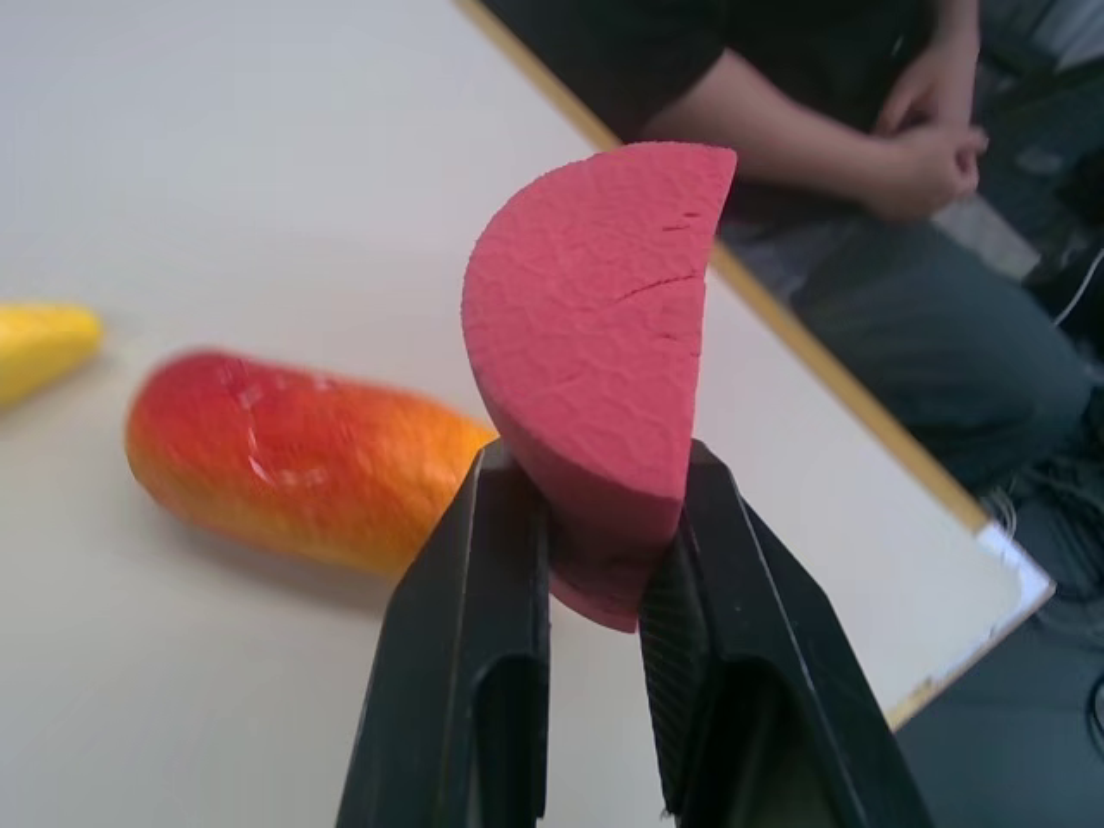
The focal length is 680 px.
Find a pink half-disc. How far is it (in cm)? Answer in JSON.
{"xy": [594, 363], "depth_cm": 6.7}
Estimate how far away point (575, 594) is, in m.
0.085
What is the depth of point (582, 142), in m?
0.392
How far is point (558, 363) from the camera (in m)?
0.067
